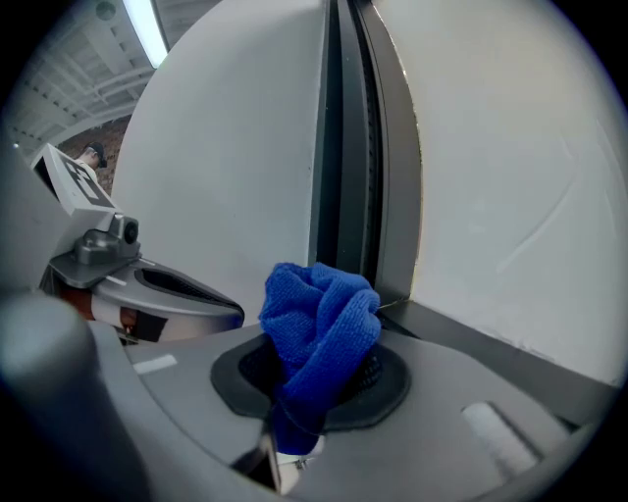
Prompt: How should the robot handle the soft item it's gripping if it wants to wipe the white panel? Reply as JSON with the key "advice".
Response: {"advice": "Keep a firm grip on the bunched part and press the loose folds lightly against the panel while moving slowly."}

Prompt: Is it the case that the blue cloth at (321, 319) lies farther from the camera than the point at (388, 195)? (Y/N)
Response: N

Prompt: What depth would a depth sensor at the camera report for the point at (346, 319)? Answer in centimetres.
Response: 6.4 cm

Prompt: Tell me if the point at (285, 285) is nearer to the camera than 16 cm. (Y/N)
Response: Y

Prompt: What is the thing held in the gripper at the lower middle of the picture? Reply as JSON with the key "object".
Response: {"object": "bunched-up cloth"}

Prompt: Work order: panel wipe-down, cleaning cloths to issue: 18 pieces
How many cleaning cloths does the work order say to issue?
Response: 18 pieces

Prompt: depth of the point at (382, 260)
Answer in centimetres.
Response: 12.2 cm

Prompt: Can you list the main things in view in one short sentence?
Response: I can see a blue cloth, grey gripper parts, white panels with a dark grey frame, a black-and-white marker, a ceiling light and a person in the background.

